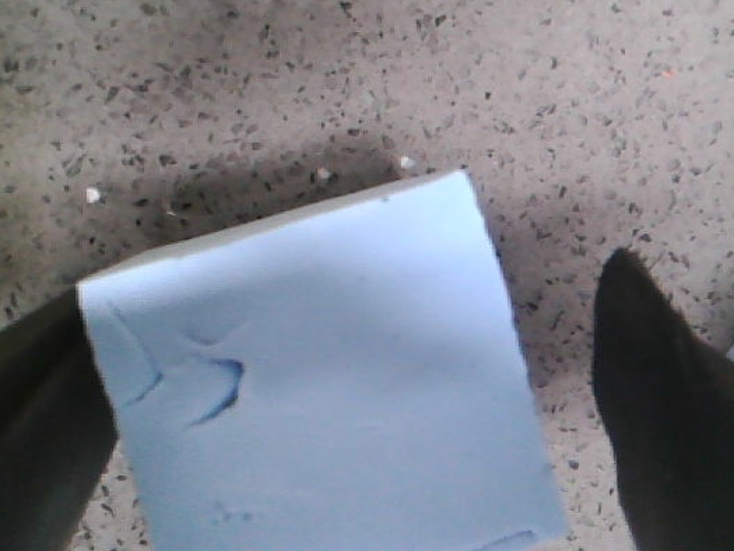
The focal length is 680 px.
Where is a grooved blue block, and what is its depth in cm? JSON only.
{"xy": [312, 367], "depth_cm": 10.1}
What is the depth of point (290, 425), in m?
0.100
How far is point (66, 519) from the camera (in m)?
0.084
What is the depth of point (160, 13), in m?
0.156
